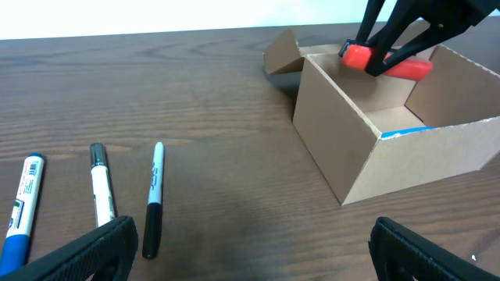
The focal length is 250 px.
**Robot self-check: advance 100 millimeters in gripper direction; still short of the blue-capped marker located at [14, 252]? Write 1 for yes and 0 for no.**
0

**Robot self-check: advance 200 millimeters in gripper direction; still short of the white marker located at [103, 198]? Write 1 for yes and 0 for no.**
0

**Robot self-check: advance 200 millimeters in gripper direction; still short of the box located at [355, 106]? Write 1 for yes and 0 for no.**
0

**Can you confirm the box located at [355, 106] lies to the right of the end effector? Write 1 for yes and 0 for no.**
1

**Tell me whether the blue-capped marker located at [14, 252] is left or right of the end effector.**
left

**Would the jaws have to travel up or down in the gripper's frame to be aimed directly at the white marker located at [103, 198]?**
down

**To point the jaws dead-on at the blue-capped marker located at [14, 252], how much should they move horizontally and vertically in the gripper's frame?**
left 190 millimeters and down 98 millimeters

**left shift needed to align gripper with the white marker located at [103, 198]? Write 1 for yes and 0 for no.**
1

